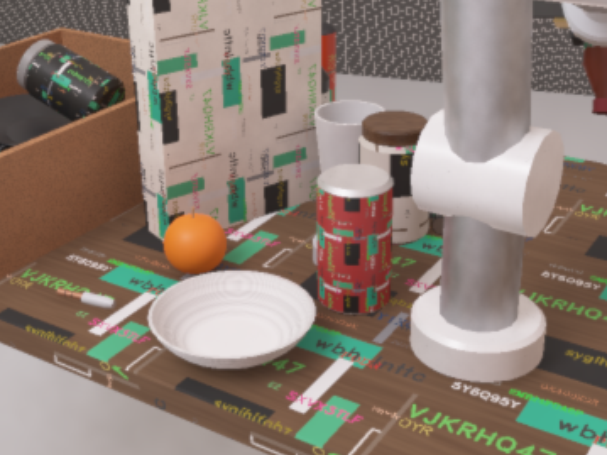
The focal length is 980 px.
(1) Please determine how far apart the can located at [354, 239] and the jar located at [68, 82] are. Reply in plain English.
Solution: Around 0.481m.
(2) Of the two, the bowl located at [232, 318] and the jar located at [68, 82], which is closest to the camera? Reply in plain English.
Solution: Going with the bowl.
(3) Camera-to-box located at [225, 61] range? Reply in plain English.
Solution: 0.958m, roughly.
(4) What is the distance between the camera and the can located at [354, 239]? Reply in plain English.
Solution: 0.840m.
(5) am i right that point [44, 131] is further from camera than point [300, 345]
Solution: yes
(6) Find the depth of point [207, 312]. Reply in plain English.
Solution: The depth is 0.870m.
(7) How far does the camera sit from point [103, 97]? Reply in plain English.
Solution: Roughly 1.148m.
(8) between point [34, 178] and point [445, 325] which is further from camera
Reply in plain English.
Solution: Point [34, 178].
